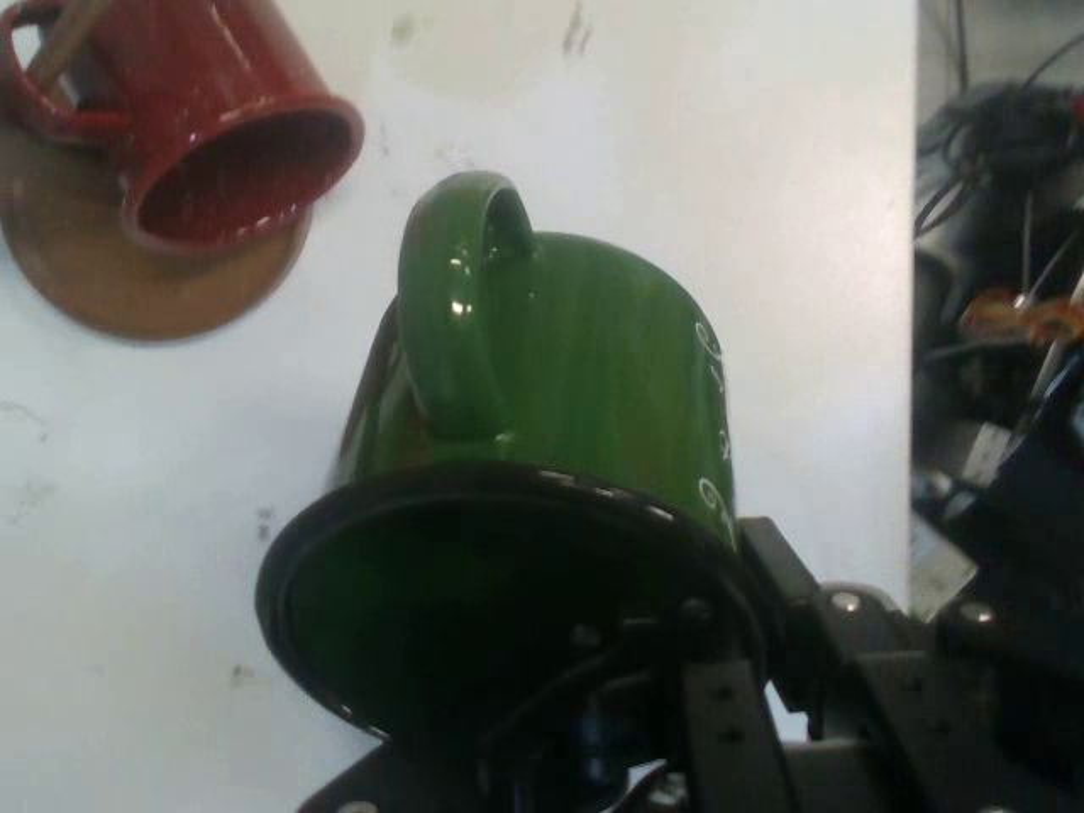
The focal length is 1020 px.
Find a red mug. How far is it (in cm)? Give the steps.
Position in the image: (224, 131)
Endpoints: (24, 127), (363, 127)
Size in the image = 363 − 24 = 339 px
Physical size ≈ 12.0 cm
Distance from the camera = focal length × physical size ÷ size in the image = 1020 × 12.0 ÷ 339 = 36.1 cm
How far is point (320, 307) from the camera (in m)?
0.486
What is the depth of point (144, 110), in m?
0.357
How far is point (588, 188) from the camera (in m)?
0.476
